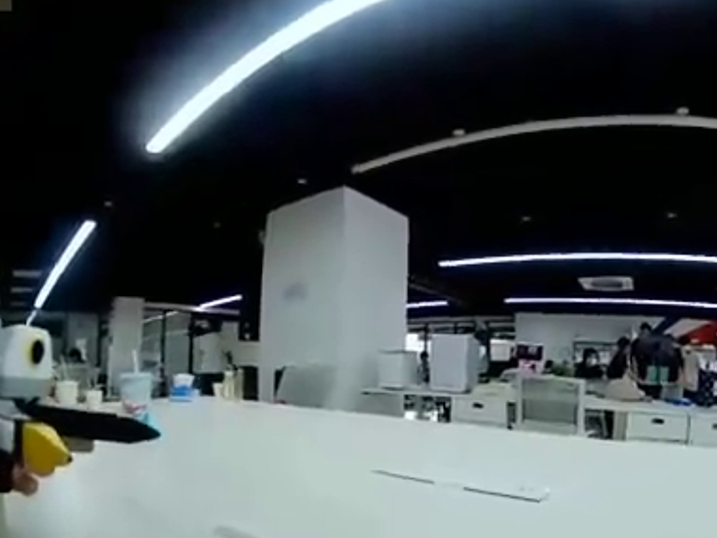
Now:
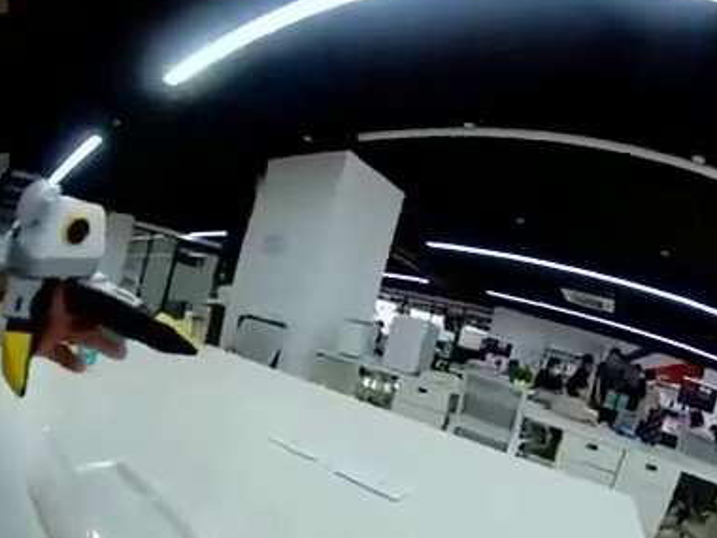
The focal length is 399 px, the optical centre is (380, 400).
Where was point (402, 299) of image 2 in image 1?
[423, 327]
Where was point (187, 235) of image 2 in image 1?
[200, 306]
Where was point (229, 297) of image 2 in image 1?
[259, 355]
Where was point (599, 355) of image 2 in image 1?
[629, 335]
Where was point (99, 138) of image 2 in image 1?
[92, 223]
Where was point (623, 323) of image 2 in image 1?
[645, 298]
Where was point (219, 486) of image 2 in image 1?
[355, 528]
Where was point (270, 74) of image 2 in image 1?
[253, 124]
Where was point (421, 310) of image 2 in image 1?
[445, 333]
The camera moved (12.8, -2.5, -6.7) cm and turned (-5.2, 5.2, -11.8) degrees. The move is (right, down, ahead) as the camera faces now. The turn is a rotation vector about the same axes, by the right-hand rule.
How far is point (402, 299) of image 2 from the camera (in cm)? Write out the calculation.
Same point in image 1: (423, 327)
Lens distortion: small
Without the rotation = (423, 327) rotated by (5.2, -5.2, 11.8) degrees = (405, 297)
Parallax in x = 405 - 402 = 3 px, too small to triangulate
Depth by eye: about 569.2 cm
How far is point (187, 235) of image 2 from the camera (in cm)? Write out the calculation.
Same point in image 1: (200, 306)
Lens distortion: too large to triangulate
Depth by eye: about 527.0 cm
